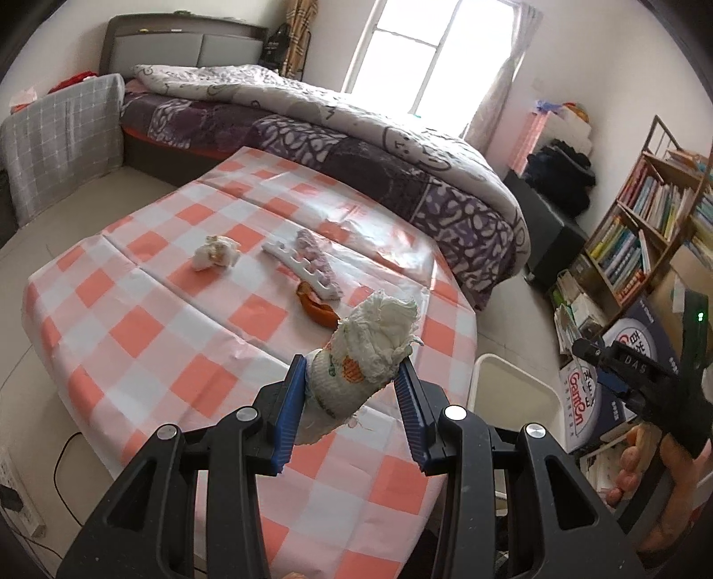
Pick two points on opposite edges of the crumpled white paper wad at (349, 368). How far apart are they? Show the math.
Actual size: about 3.2 cm
Edge pixels: (323, 346), (377, 392)
Size in the image = sqrt((377 - 323)^2 + (392 - 346)^2) = 71 px
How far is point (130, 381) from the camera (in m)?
0.21
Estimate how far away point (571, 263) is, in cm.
103.0
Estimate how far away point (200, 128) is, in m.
0.69
